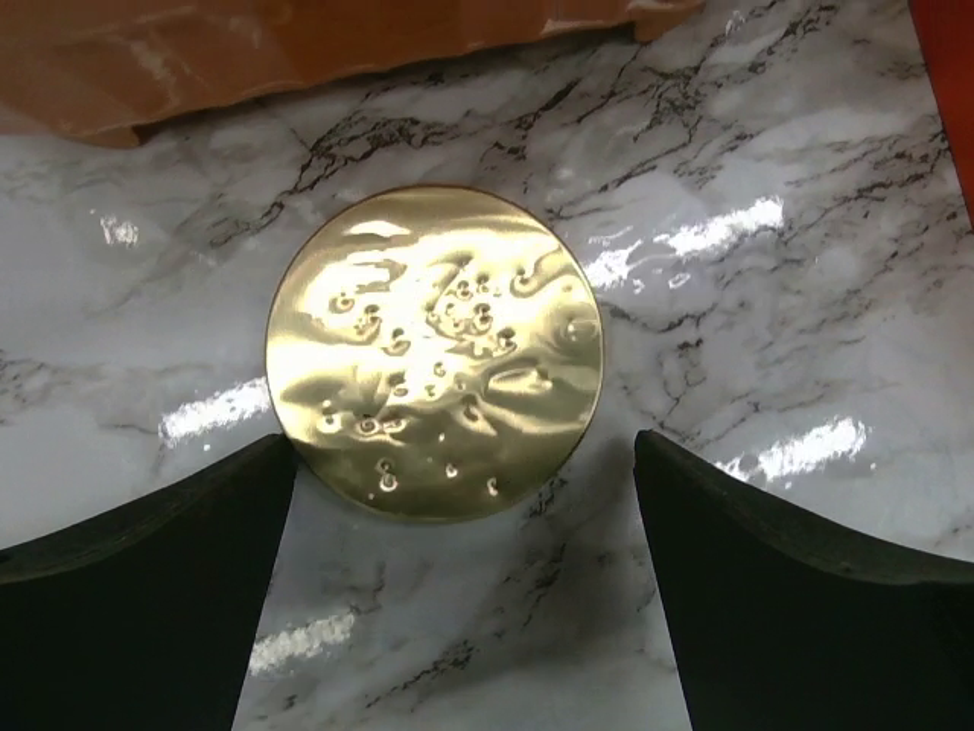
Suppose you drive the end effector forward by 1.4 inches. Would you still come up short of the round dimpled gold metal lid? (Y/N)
N

